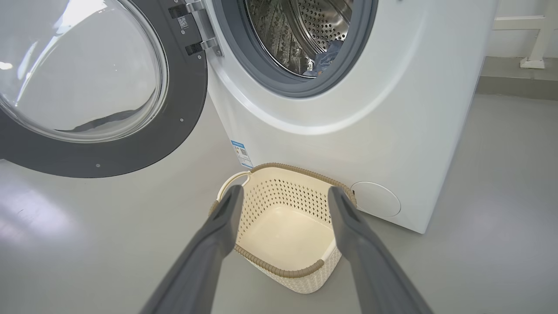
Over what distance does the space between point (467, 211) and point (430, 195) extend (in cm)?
20.1

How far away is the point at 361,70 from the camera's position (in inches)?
12.47

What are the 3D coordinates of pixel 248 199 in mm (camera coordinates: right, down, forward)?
(-73, 109, 530)

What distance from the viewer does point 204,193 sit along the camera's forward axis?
2.349 ft

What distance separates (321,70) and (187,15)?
0.305 meters

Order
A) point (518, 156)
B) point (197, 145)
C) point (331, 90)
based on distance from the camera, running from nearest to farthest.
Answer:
point (331, 90)
point (518, 156)
point (197, 145)

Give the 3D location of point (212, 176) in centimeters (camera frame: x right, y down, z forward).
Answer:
(-24.1, 7.7, 78.2)

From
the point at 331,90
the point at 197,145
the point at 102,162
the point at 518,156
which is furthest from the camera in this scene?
the point at 197,145

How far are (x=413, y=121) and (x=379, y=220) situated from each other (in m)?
0.268

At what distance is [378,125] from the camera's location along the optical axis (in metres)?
0.332

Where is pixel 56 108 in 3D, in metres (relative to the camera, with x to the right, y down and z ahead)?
(-0.375, -0.079, 0.346)

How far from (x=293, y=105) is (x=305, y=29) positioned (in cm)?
27.2

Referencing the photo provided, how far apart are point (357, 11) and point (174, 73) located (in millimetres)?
357

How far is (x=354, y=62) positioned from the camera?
31.8 centimetres

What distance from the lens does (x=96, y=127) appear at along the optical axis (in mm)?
393

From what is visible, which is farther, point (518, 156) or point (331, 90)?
point (518, 156)

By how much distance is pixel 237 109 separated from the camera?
543mm

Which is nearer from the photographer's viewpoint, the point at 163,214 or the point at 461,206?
the point at 461,206

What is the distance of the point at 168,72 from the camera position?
16.92 inches

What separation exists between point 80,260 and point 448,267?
3.035 feet

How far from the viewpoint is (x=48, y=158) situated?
1.212 ft

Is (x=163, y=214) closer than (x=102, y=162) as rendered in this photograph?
No

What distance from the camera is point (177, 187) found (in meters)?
0.782
